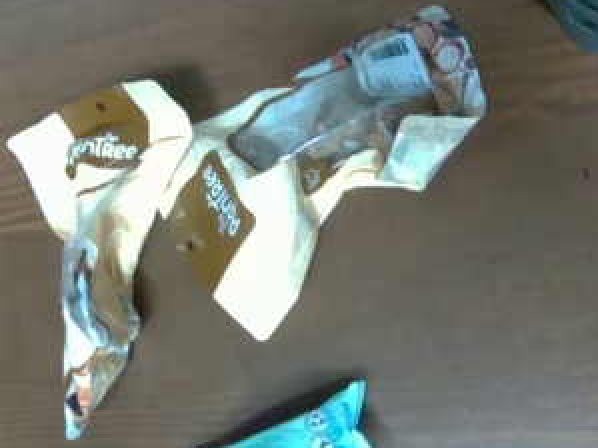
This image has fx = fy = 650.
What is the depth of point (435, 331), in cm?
37.6
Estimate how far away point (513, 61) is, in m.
0.39
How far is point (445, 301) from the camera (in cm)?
37.7
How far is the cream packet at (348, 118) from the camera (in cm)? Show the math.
Physical size ≈ 21.8 cm
Edges: (194, 267), (451, 20)
Size in the image = √((451 - 194)² + (267 - 20)²) = 356 px
Distance = focal length · physical size / size in the image = 650 · 21.8 / 356 = 39.8 cm
